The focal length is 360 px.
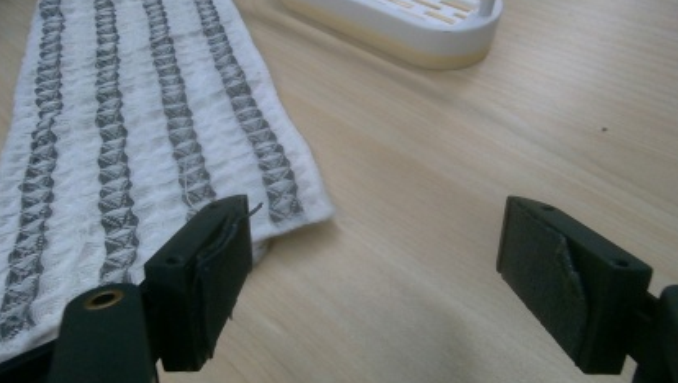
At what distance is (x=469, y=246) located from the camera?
0.480 ft

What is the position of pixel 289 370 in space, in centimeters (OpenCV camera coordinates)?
(-1.7, 6.3, 12.5)

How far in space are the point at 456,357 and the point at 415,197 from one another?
68 millimetres

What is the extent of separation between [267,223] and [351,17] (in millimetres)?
154

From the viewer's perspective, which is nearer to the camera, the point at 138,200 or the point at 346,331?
the point at 346,331

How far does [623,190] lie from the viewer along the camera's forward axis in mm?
156

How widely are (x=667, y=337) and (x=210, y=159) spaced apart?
0.178 meters

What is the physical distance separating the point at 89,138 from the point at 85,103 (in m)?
0.033

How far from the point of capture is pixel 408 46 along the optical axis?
0.701 feet

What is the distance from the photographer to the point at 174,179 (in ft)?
0.582

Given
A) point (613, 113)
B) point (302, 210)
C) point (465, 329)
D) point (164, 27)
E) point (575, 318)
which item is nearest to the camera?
point (575, 318)

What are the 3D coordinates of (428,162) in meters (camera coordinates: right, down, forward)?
(0.043, -0.014, 0.173)

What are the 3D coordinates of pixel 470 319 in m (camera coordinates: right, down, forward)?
(0.048, 0.047, 0.130)

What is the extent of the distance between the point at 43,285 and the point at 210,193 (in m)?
0.076

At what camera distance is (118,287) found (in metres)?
0.064

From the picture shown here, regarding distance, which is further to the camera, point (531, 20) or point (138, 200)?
point (531, 20)

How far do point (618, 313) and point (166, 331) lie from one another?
0.083m

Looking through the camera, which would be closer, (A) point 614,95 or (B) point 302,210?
(B) point 302,210

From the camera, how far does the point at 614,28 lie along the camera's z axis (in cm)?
22.5

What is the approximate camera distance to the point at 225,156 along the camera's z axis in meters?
0.184

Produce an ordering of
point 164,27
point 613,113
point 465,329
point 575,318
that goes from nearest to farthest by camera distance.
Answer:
point 575,318
point 465,329
point 613,113
point 164,27

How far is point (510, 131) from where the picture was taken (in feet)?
0.593

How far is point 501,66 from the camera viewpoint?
0.210m
